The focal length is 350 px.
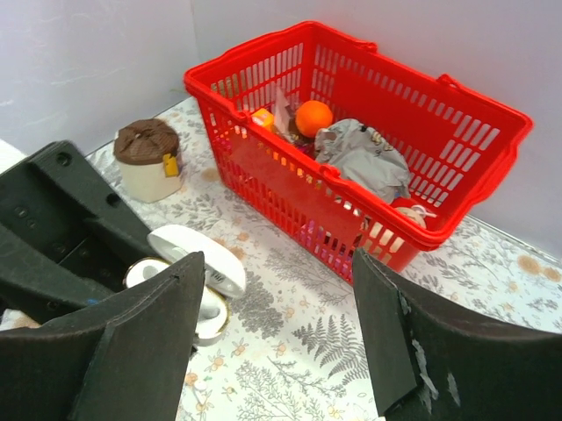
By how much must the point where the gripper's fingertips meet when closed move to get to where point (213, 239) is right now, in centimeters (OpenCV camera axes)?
(-12.2, 2.6, 48.0)

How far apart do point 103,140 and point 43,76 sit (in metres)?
0.20

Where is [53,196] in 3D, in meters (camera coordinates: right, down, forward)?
(-0.123, -0.009, 0.185)

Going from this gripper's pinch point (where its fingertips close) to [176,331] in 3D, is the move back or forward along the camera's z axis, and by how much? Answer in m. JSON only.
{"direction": "back", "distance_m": 0.040}

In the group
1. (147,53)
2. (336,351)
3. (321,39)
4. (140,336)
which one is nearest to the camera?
(140,336)

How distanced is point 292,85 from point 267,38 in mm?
132

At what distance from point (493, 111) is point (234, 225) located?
1.534 ft

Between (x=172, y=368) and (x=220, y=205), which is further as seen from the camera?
(x=220, y=205)

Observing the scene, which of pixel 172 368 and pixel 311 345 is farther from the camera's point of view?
pixel 311 345

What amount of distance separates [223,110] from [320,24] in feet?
1.02

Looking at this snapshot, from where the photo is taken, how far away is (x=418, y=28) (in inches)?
22.28

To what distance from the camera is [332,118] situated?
0.70 metres

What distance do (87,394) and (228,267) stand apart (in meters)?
0.09

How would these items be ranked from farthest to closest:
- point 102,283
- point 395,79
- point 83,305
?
point 395,79, point 102,283, point 83,305

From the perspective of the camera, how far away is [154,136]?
609 mm

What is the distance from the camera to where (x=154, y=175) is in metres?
0.62

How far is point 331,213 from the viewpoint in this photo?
47.6 centimetres

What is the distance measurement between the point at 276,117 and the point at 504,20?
389 millimetres

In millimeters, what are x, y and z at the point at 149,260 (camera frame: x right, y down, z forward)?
(-64, 23, 167)

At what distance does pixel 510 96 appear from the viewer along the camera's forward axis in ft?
1.78

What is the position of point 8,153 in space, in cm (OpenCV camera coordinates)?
(-14.7, -3.3, 18.3)

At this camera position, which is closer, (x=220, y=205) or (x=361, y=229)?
(x=361, y=229)

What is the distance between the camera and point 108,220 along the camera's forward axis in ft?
0.59

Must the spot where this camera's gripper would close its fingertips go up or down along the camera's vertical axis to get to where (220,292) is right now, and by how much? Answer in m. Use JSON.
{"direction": "down", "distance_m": 0.019}

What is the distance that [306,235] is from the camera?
579 mm

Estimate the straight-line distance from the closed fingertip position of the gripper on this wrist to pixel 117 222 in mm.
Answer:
93

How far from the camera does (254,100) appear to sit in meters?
0.67
